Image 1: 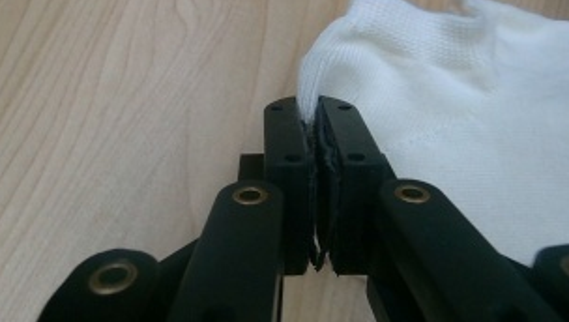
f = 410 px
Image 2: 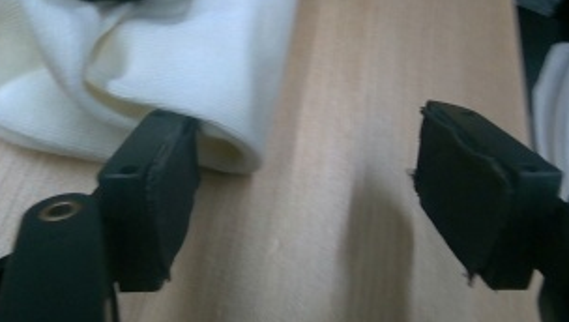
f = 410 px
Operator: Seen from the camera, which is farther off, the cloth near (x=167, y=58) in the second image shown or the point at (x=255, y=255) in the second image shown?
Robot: point at (x=255, y=255) in the second image shown
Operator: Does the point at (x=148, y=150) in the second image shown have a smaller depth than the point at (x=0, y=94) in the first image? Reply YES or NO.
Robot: YES
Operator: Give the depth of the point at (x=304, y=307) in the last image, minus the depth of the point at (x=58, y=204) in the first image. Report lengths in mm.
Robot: -41
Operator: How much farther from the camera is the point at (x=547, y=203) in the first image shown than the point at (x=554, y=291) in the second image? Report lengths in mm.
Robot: 58
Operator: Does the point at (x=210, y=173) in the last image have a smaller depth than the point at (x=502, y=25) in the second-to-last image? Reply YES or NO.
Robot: YES
